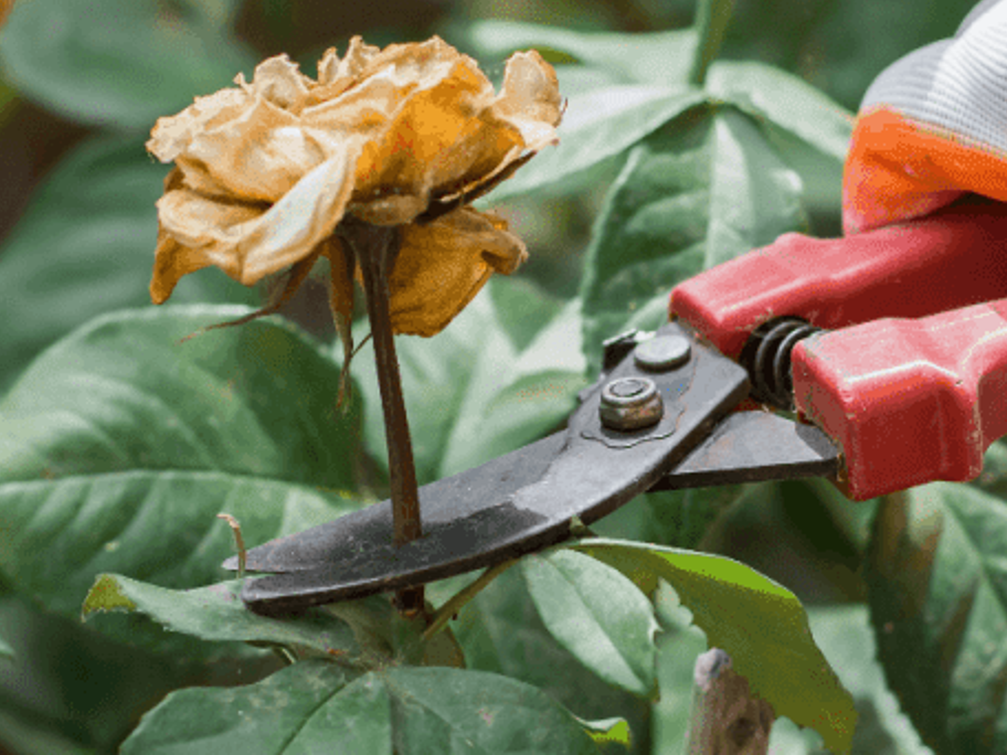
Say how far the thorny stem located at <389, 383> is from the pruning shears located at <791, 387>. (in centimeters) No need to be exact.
7 cm
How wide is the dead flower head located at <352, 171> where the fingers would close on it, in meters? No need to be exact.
0.05 m
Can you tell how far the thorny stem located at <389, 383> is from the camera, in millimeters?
286 mm
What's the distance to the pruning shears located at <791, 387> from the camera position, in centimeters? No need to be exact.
31 cm
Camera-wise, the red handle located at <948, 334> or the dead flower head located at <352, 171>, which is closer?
The dead flower head
